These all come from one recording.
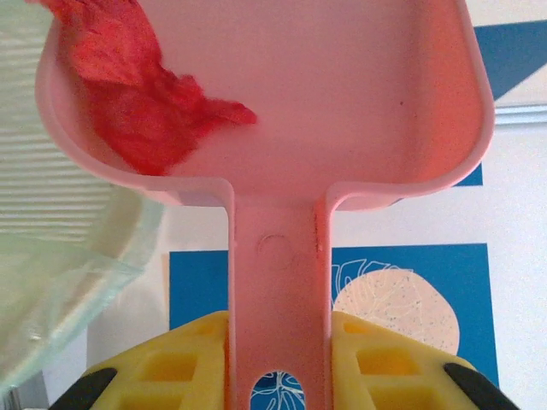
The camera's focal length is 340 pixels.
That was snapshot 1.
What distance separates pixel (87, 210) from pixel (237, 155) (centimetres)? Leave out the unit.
10.7
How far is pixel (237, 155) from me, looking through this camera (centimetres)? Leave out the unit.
12.8
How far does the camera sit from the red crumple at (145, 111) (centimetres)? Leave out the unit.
12.5
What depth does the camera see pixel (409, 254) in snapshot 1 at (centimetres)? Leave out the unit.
64.5
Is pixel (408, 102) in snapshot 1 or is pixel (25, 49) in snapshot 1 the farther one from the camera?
pixel (25, 49) in snapshot 1
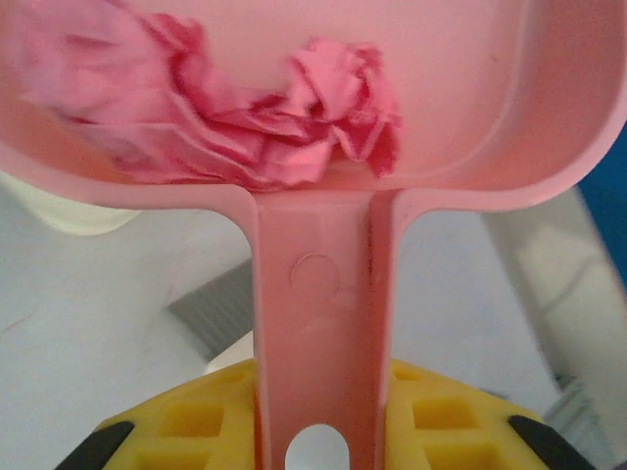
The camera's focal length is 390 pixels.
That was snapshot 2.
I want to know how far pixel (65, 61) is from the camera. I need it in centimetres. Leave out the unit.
8.6
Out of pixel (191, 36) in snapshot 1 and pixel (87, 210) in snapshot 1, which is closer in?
pixel (191, 36) in snapshot 1
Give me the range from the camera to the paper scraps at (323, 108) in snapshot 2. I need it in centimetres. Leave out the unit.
9.9
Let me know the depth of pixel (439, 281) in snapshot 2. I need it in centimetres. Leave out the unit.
58.6
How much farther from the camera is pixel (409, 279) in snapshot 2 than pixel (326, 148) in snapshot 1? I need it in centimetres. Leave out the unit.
43.2
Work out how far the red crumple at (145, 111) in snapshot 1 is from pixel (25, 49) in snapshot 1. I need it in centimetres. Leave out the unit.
11.2
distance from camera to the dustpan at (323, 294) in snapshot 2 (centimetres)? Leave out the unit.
7.2
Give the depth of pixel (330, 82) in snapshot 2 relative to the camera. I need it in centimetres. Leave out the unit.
9.8
